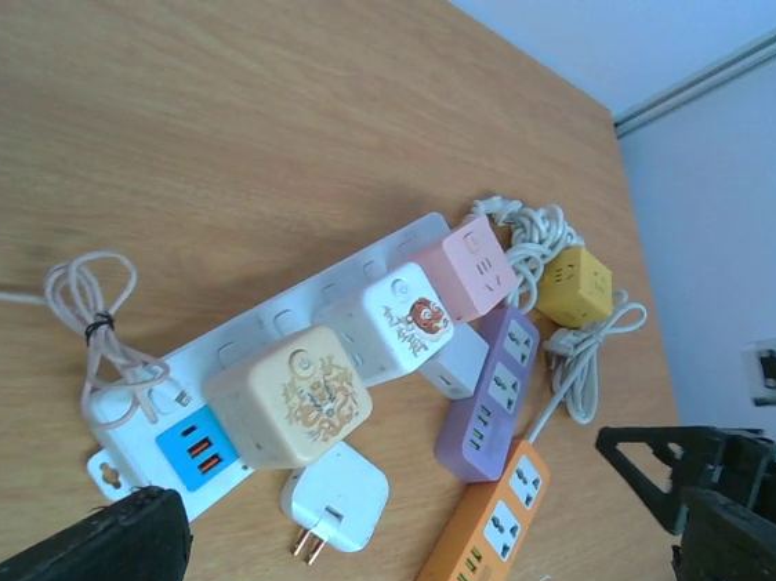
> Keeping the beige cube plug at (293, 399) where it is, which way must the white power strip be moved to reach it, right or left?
Right
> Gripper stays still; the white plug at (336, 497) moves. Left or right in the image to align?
Right
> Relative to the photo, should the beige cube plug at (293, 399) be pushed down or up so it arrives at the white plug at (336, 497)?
Down
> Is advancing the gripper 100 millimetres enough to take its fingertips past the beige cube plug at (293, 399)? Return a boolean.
False
